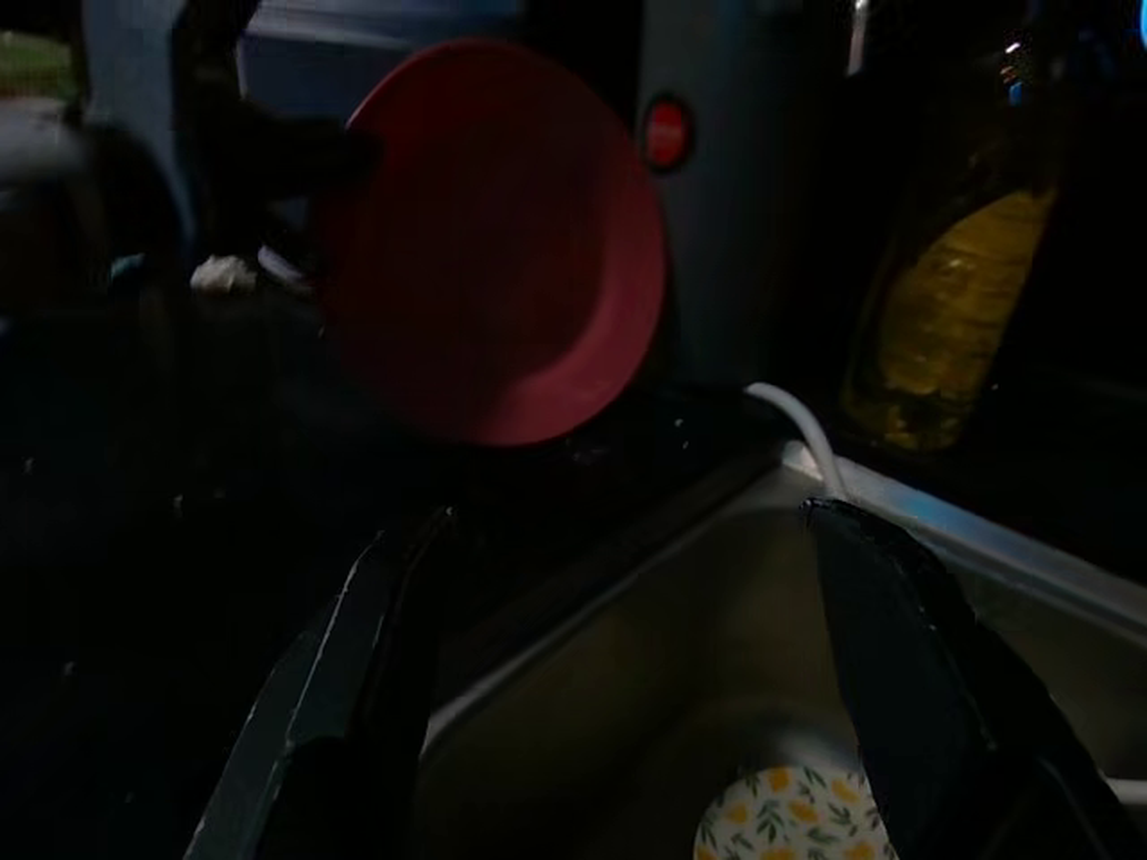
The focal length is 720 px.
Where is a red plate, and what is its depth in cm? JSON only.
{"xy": [495, 282], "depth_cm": 39.7}
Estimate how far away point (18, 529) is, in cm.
30.0
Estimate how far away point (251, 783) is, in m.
0.061
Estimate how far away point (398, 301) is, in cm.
37.1
